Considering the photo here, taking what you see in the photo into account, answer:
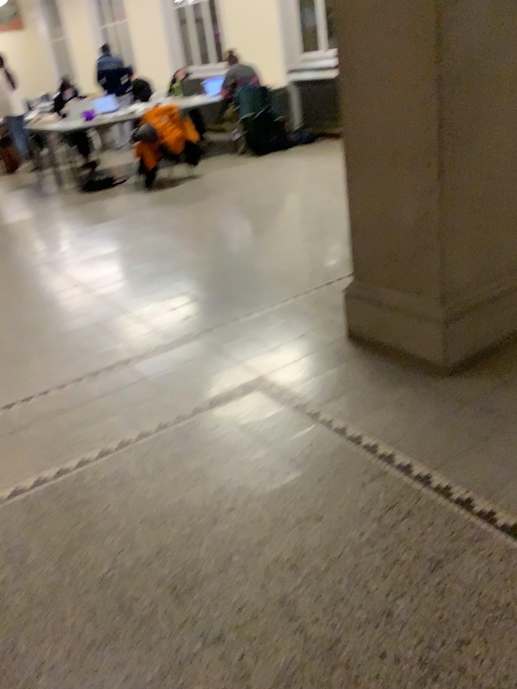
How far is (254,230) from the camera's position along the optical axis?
4.96 m

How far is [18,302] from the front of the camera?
4307 mm

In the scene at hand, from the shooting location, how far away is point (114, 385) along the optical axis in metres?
2.99

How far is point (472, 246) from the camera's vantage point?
2.61m

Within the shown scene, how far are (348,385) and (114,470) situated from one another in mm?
983

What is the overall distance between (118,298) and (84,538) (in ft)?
7.22

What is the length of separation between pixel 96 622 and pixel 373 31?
220 cm

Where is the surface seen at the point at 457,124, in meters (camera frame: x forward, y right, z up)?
(2.37, 0.72, 0.79)

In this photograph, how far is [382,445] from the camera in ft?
7.53

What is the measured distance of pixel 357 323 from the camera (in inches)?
121

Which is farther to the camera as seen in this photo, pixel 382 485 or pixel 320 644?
pixel 382 485

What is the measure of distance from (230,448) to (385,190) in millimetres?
1231

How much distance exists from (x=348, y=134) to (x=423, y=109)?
0.44m

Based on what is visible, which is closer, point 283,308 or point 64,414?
point 64,414

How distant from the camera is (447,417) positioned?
239cm

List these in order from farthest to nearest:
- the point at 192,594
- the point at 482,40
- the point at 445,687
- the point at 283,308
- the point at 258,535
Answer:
the point at 283,308
the point at 482,40
the point at 258,535
the point at 192,594
the point at 445,687

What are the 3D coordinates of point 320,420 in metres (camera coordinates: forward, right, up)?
(2.49, 0.23, -0.29)

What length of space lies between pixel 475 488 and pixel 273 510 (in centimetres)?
63

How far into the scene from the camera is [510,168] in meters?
2.60

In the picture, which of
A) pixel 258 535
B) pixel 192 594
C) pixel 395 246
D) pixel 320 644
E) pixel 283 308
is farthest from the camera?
pixel 283 308

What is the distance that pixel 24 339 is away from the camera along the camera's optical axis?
3.70 meters

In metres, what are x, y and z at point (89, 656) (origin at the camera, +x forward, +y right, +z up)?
(1.65, -0.42, -0.78)
